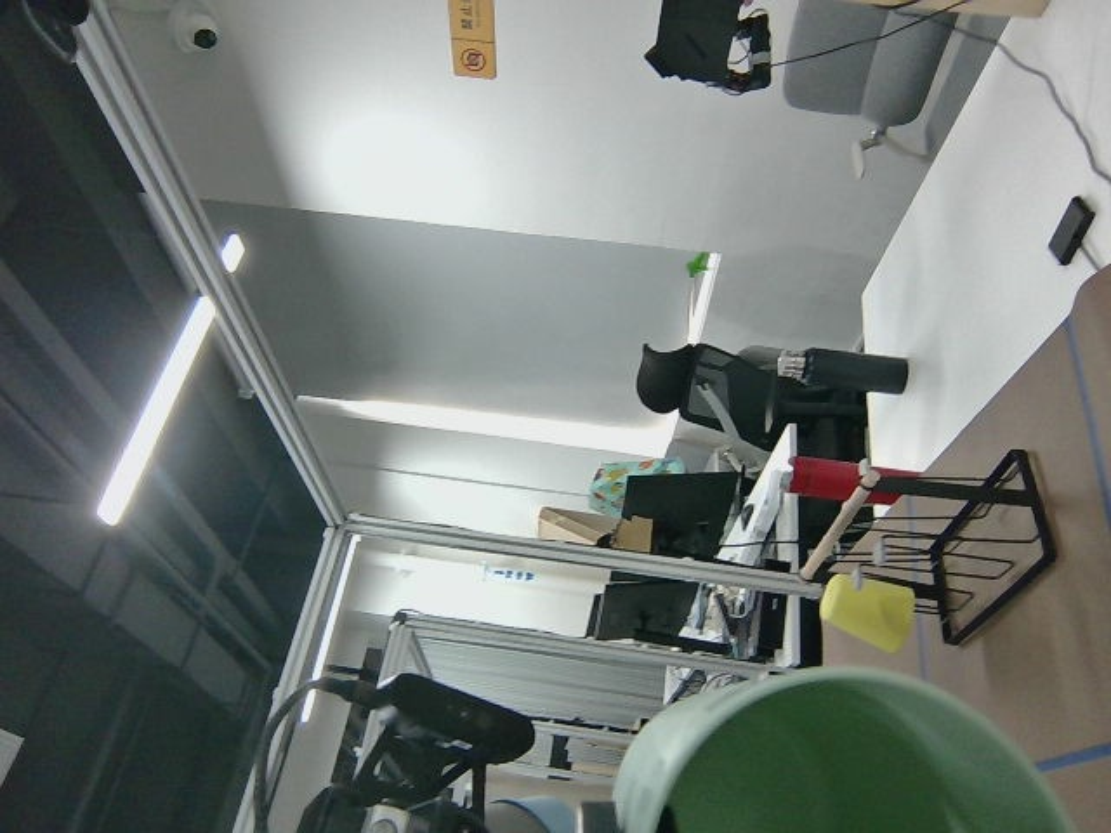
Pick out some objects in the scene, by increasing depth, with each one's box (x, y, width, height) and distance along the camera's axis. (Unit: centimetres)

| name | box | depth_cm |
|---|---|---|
| yellow cup | [819, 574, 96, 79] | 89.9 |
| black wire rack | [832, 449, 223, 197] | 95.5 |
| small black box | [1049, 196, 45, 70] | 99.6 |

